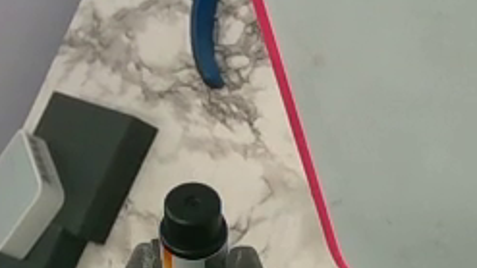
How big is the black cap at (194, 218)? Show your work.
Actual size ≈ 1.1 cm
Edges: (194, 184), (194, 257)
Size in pixels = 257 - 184 = 73 px
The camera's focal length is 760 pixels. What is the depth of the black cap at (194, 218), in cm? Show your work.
Depth = focal length × actual size / size in pixels = 760 × 1.1 / 73 = 11.5 cm
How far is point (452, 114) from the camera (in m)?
0.253
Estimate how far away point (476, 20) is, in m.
0.226
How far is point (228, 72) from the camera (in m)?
0.547
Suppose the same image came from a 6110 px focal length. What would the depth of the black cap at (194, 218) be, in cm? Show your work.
Depth = focal length × actual size / size in pixels = 6110 × 1.1 / 73 = 92.1 cm
